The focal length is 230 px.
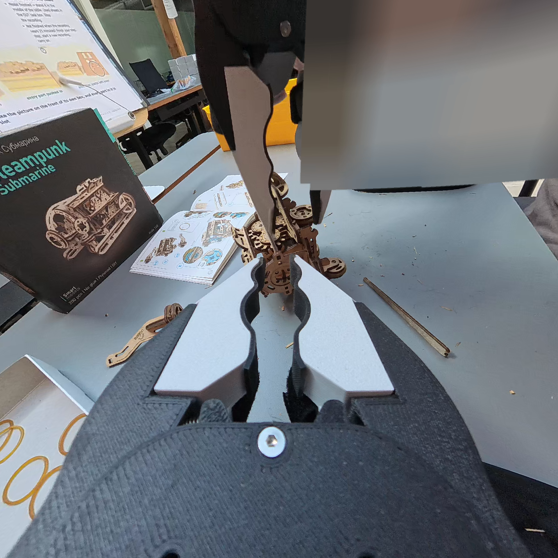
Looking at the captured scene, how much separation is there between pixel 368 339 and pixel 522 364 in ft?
0.56

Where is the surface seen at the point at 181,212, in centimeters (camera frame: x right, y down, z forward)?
(-16.5, -11.3, 39.5)

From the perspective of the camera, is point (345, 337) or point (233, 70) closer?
point (345, 337)

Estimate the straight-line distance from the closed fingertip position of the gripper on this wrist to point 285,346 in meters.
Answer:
0.09

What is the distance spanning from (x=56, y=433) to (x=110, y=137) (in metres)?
0.33

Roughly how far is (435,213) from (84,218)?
44.3 centimetres

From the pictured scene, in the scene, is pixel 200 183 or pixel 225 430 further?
pixel 200 183

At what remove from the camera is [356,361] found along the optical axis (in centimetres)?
7.2

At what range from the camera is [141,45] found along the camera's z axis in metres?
4.40

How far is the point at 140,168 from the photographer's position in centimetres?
316.7

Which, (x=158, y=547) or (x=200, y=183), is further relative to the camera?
(x=200, y=183)

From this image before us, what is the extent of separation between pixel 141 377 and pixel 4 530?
0.21m

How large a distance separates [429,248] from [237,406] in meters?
0.25

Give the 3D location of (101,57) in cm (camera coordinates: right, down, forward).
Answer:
(-30.8, -38.4, 40.6)

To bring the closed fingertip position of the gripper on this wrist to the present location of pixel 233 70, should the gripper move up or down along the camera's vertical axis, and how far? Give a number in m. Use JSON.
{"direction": "up", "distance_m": 0.101}

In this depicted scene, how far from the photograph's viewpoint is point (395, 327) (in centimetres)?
20.1

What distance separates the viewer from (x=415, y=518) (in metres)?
0.04

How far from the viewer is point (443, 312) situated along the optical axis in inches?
7.97

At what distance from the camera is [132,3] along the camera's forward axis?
4.22m

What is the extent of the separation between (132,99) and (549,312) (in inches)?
25.81

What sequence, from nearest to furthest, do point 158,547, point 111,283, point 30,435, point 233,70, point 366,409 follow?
point 158,547
point 366,409
point 233,70
point 30,435
point 111,283

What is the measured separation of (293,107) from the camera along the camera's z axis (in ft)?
0.52

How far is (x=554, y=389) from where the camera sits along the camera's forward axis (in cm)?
15.2

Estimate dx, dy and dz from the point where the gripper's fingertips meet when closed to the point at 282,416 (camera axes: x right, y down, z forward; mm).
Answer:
(3, 114, 17)

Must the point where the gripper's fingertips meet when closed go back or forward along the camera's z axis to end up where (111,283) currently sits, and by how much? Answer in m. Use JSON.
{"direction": "forward", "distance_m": 0.165}

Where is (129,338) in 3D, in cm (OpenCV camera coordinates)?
(-15.7, 6.2, 24.6)

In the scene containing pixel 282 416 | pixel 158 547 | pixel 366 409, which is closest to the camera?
pixel 158 547
